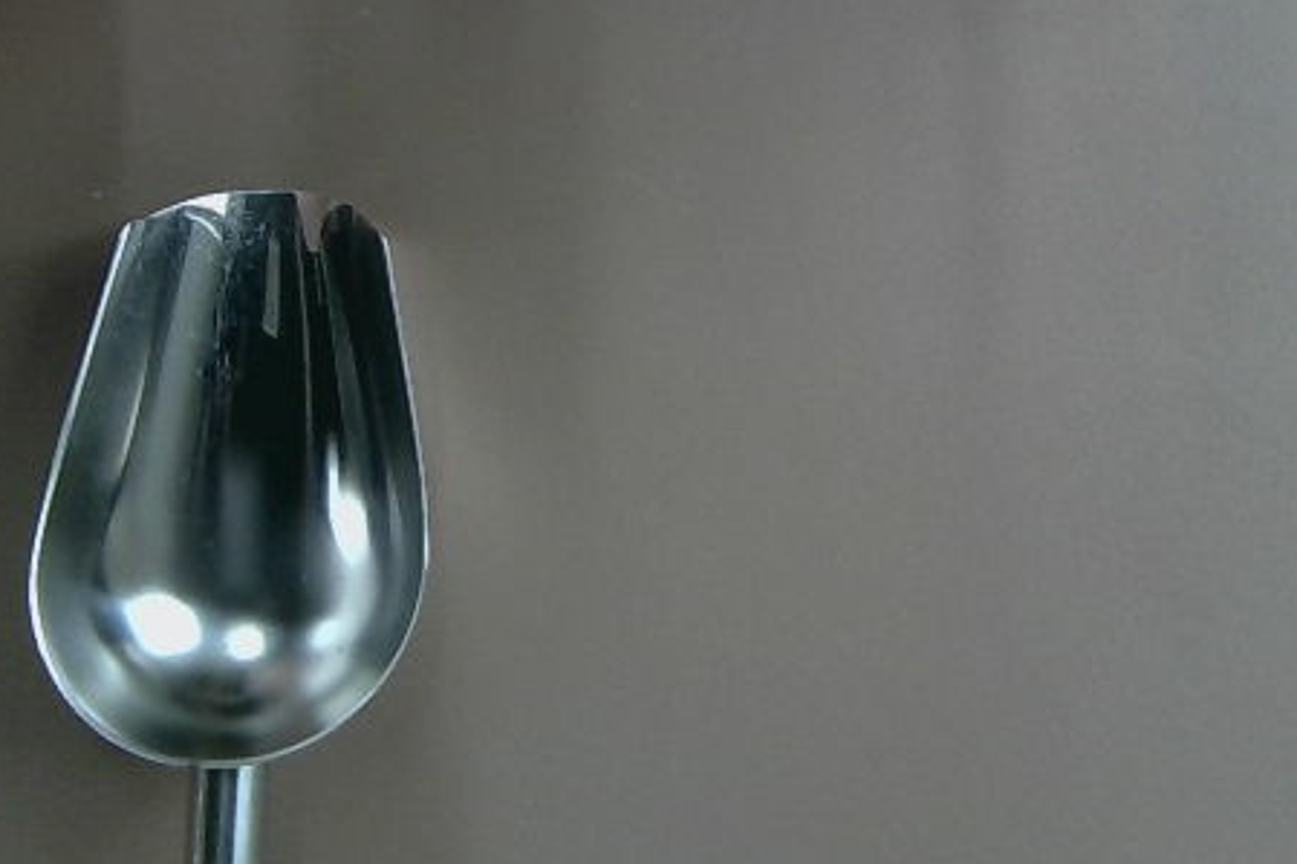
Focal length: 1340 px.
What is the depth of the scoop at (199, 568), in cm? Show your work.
Real size ≈ 9.7 cm
Endpoints: (35, 532), (416, 616)
Apparent size = √((416 − 35)² + (616 − 532)²) = 390 px
Depth = focal length × real size / apparent size = 1340 × 9.7 / 390 = 33.3 cm
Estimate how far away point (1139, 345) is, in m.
0.390
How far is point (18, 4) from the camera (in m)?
0.370
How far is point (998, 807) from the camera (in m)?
0.386
